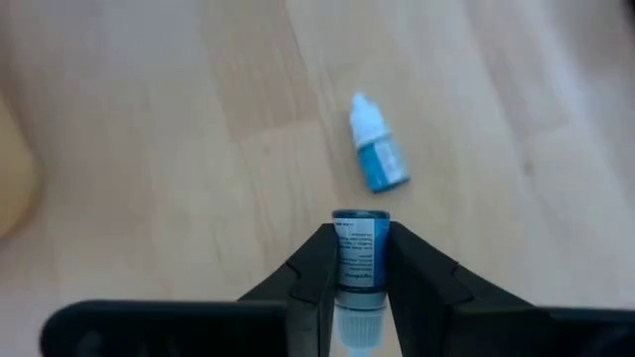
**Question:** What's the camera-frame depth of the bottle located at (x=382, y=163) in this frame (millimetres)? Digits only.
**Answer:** 145

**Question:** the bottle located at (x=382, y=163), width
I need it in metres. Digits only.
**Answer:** 0.017

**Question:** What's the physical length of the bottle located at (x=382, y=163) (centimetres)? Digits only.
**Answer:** 4.9

